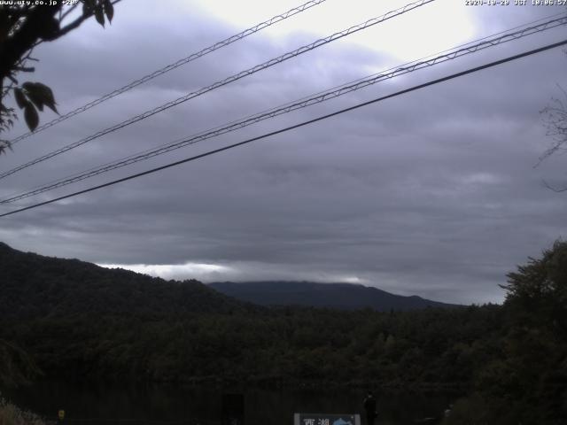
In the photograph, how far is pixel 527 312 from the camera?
23594mm

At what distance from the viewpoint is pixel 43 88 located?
345 cm

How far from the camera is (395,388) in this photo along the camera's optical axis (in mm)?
70312

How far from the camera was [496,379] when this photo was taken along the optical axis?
2306 centimetres

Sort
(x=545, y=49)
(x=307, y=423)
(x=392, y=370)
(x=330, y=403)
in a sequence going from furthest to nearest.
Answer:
(x=392, y=370), (x=330, y=403), (x=307, y=423), (x=545, y=49)

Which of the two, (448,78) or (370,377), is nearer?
(448,78)

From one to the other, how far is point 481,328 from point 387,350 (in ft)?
34.4

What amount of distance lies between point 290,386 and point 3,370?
70.0 meters

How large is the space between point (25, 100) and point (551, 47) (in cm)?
897

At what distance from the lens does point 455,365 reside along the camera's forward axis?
68.3 metres

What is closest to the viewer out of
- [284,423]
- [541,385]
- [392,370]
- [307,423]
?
[307,423]

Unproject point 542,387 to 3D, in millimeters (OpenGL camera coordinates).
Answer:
(7430, -5017, -20781)

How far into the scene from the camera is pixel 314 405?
5059cm

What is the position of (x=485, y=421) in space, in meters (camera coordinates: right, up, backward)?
(6.40, -6.65, -23.00)

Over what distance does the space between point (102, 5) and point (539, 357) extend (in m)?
20.7

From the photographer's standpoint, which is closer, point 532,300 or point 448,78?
point 448,78

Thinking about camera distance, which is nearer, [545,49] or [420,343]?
[545,49]

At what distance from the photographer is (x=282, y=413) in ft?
139

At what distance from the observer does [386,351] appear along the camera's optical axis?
76.6m

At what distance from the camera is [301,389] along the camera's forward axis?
245ft

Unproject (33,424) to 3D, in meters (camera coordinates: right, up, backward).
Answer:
(-4.95, -4.20, -14.34)

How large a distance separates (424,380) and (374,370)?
6.48m

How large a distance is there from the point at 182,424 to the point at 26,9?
27591 mm
